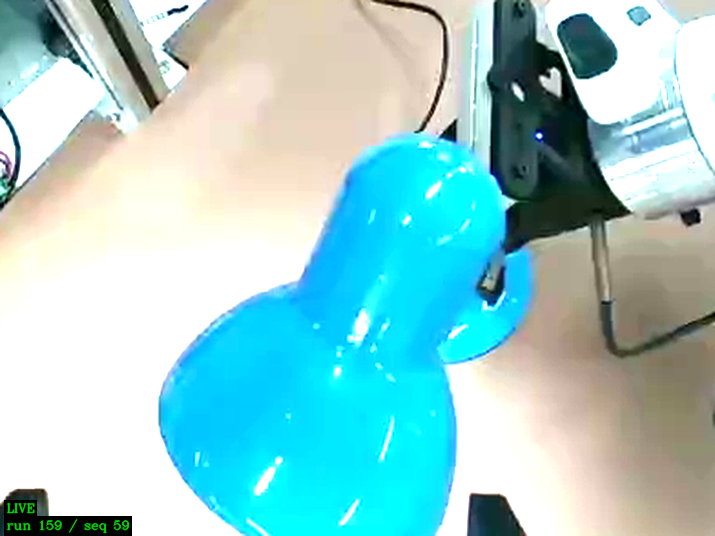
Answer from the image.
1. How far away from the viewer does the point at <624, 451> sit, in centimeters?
approximately 53.1cm
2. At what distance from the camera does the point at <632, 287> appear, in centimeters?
approximately 55.9cm
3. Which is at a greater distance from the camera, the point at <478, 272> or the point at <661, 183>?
the point at <661, 183>
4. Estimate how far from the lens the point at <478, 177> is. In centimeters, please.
approximately 23.1cm
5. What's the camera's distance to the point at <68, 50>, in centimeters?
approximately 58.1cm
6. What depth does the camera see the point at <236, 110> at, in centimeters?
approximately 57.8cm
